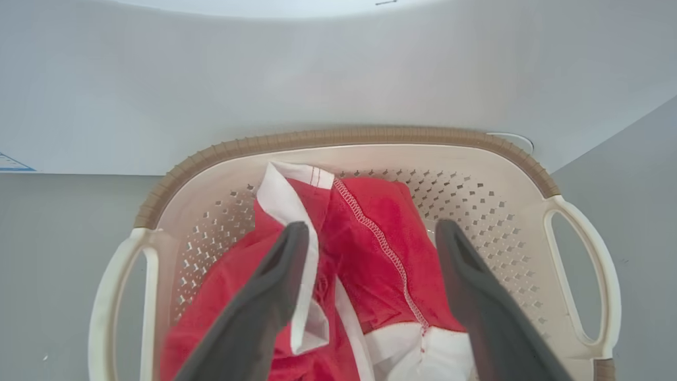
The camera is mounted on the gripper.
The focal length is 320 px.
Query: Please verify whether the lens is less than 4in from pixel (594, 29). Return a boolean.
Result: false
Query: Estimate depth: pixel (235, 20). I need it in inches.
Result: I'd estimate 7.0in.
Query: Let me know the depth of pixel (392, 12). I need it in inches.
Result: 6.7in from the camera.
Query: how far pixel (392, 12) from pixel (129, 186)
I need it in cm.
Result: The distance is about 35.4cm.
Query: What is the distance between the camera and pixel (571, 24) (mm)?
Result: Depth: 174mm.
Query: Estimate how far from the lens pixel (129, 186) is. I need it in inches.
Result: Roughly 15.2in from the viewpoint.
